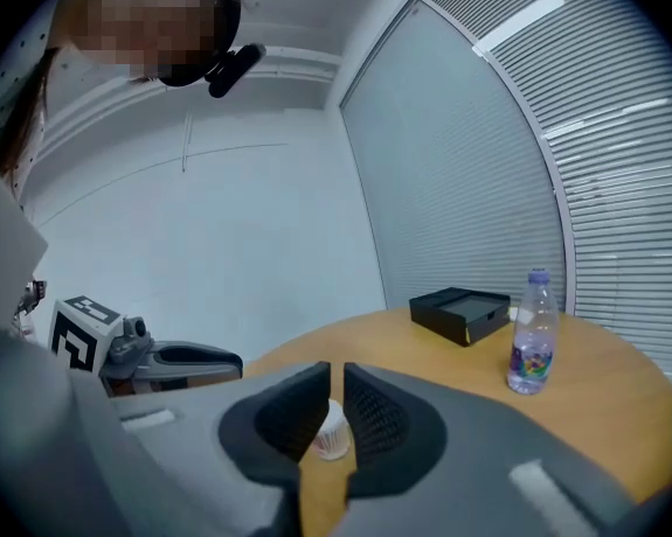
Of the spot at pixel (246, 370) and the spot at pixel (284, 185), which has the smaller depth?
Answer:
spot at pixel (246, 370)
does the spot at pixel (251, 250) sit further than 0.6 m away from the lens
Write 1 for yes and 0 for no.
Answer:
1
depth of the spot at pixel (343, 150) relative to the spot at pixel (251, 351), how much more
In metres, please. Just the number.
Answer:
0.20
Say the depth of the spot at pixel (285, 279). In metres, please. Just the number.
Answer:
1.26
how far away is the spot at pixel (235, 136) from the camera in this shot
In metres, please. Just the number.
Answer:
1.20
